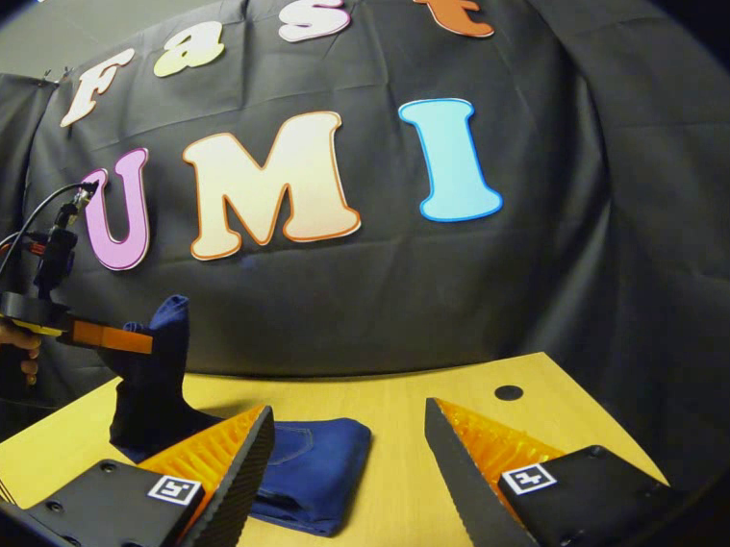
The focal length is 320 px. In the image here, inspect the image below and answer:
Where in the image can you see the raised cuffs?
[162, 354]

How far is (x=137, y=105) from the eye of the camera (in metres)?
0.547

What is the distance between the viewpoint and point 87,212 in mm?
558

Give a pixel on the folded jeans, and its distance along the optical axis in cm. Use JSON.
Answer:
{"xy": [311, 473], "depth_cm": 29.2}

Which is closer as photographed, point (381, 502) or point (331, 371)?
point (381, 502)

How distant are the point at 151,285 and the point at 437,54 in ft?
3.054

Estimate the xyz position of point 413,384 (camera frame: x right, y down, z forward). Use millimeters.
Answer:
(103, 261, 596)

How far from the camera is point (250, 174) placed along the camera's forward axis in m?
0.570

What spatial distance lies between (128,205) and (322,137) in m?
0.491

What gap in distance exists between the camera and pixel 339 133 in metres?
0.566

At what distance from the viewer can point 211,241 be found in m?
0.583

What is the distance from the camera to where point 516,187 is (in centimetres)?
55.1

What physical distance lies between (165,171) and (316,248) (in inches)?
16.72

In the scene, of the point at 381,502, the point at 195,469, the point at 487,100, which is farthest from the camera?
the point at 487,100

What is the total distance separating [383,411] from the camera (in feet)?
1.672

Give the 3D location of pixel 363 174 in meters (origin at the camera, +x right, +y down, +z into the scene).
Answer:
(-0.002, -0.219, 0.571)

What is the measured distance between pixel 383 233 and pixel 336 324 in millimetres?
232

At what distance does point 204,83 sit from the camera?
0.554m

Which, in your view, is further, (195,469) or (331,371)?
(331,371)
